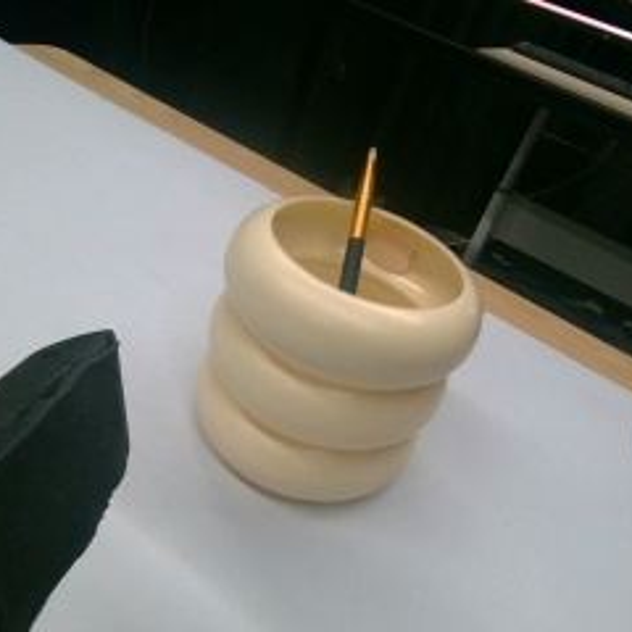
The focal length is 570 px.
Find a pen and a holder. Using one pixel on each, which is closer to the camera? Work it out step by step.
Pen: pixel (356, 225), depth ~ 24.3 cm
Holder: pixel (338, 362), depth ~ 19.3 cm
Depths: 19.3 < 24.3
Closer to the camera: holder
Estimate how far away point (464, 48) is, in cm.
105.5
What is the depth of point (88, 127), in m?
0.469
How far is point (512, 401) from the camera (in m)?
0.349
